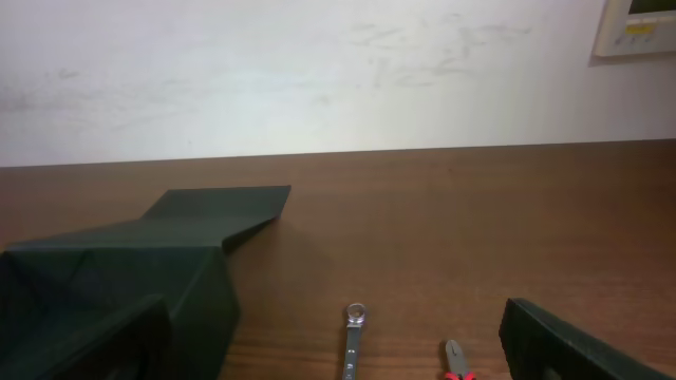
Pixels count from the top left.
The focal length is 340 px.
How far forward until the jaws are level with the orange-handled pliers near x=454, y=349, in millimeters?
roughly 117 mm

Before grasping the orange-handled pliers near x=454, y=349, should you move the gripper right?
yes

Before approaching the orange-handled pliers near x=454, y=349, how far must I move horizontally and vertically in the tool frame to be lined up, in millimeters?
right: 92 mm / down: 151 mm

